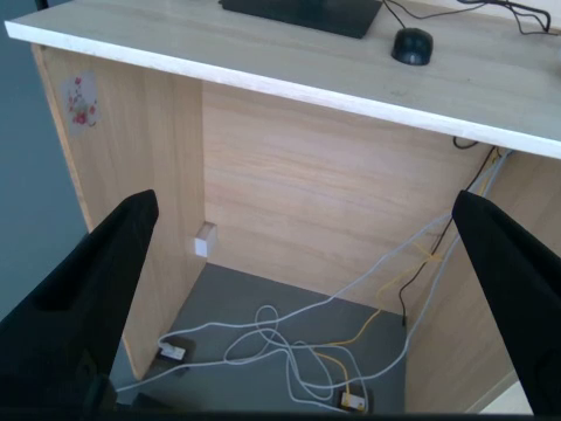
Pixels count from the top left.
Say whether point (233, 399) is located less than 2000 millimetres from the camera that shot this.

yes

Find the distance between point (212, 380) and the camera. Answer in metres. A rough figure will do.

1.11 metres

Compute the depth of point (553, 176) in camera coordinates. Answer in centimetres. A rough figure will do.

66 centimetres

